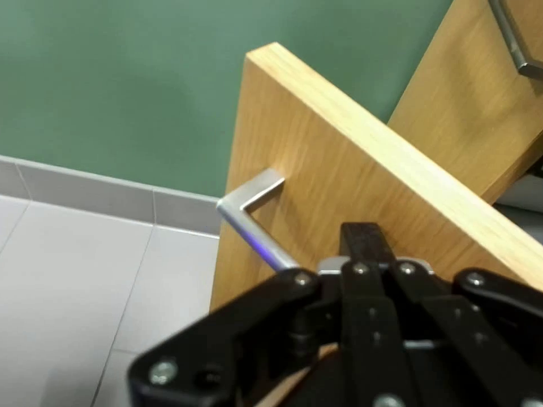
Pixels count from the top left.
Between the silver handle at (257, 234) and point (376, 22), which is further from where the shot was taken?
Point (376, 22).
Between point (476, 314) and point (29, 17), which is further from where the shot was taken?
Point (29, 17).
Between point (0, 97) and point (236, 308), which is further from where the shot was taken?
Point (0, 97).
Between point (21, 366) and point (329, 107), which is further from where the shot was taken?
Point (21, 366).
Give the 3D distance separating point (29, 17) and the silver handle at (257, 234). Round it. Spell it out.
Seventy-five centimetres.
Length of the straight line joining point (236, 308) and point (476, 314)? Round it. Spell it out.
Six centimetres.
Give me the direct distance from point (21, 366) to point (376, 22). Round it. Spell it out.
Ninety centimetres.
